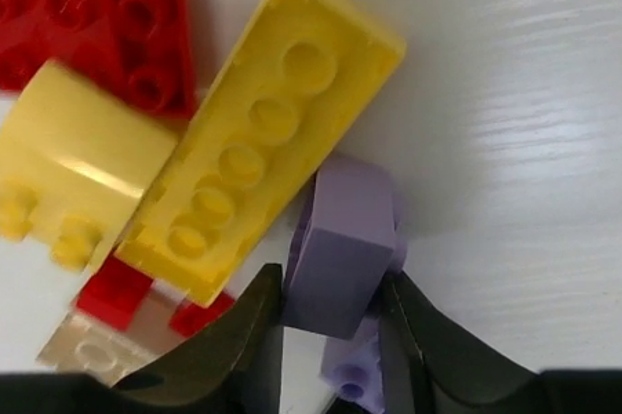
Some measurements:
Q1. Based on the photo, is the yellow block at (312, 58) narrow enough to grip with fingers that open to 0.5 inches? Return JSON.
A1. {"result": false}

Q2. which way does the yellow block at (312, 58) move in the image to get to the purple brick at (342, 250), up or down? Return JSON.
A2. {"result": "down"}

